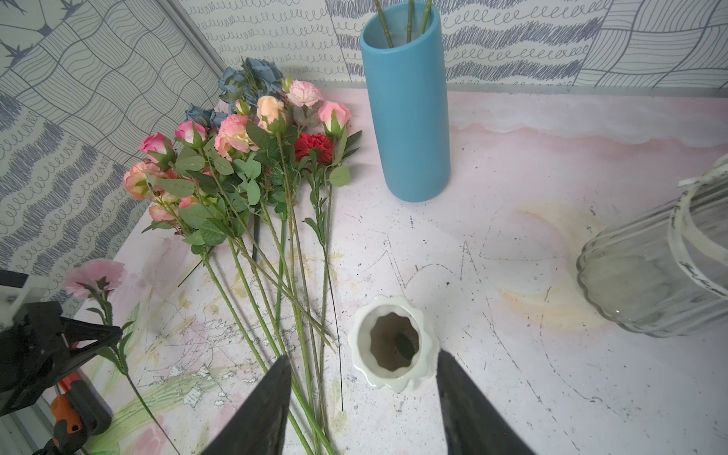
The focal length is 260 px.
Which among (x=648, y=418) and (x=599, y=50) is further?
(x=599, y=50)

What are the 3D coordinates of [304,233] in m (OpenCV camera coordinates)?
(-0.093, 0.017, 0.424)

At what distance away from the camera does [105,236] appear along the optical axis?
560 millimetres

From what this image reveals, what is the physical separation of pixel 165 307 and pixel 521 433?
1.754ft

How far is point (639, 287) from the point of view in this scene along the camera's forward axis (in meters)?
0.21

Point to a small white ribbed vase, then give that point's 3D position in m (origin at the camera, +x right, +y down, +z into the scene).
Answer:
[393, 380], at (0.019, 0.085, 0.146)

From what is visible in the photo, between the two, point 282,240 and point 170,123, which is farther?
point 170,123

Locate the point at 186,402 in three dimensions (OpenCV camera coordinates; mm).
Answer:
(-247, 238, 360)

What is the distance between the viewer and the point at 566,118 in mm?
379

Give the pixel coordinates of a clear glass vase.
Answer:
[649, 276]

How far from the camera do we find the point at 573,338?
0.891 ft

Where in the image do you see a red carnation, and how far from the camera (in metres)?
(314,145), 0.422 metres

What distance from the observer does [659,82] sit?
1.218 feet

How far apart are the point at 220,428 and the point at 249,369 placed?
7.1 centimetres

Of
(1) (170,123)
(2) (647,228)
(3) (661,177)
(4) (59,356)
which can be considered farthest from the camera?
(1) (170,123)

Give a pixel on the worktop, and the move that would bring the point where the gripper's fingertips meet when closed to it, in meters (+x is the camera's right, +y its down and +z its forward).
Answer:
(512, 256), offset (0.192, -0.011, 0.226)

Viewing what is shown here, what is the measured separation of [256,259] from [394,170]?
26.8cm

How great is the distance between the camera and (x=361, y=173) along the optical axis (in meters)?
0.44

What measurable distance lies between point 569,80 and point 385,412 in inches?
21.03

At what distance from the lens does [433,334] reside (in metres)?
0.16

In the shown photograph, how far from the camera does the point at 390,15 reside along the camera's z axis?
0.24 metres
